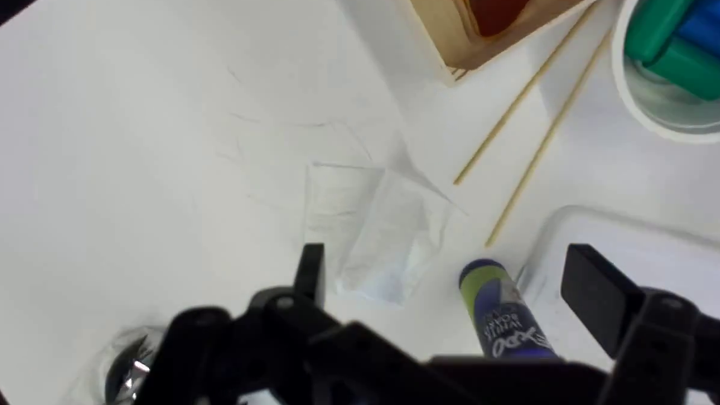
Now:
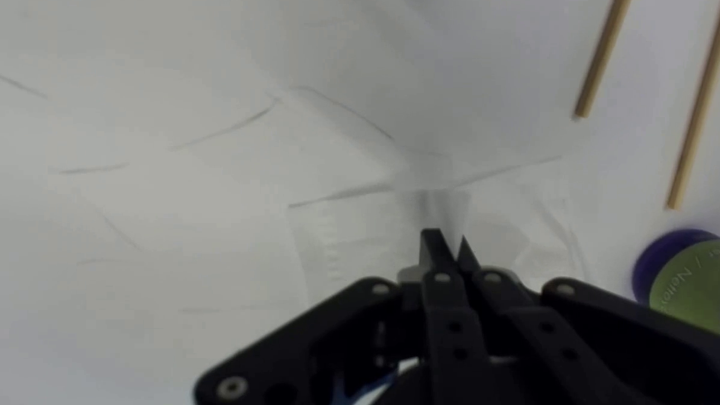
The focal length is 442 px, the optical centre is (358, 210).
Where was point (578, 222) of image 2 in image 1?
[441, 232]
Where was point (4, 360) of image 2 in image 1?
[153, 179]
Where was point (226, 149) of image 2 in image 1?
[298, 129]
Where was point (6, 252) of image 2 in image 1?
[185, 131]
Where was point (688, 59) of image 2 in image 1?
[513, 178]
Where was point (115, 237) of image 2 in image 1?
[233, 145]
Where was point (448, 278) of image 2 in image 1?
on the gripper
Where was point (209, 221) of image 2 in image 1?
[276, 156]
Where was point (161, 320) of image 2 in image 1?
[232, 192]
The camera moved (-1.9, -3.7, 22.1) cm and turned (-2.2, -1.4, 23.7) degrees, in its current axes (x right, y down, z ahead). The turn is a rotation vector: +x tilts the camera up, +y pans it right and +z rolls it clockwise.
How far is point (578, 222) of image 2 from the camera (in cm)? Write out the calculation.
Match in image 1: (441, 232)
Lens distortion: small
Without the rotation = (441, 232) rotated by (2.2, 1.4, -23.7) degrees = (450, 178)
Parallax in x = 450 - 578 = -128 px
Pixels from centre = 450 - 358 = 92 px
Depth = (focal length · move right - pixels from centre · move ahead) / parallax = (442 · (-1.9) - 92 · 22.1) / (-128) = (-839.8 - 2033.2) / (-128) = -2873 / (-128) = 22.4 cm
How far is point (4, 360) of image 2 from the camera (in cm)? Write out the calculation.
Match in image 1: (153, 179)
Lens distortion: small
Without the rotation = (153, 179) rotated by (2.2, 1.4, -23.7) degrees = (167, 245)
Parallax in x = 167 - 4 = 163 px
Pixels from centre = 167 - 358 = -191 px
Depth = (focal length · move right - pixels from centre · move ahead) / parallax = (442 · (-1.9) - (-191) · 22.1) / 163 = (-839.8 - (-4221.1)) / 163 = 3381.3 / 163 = 20.7 cm
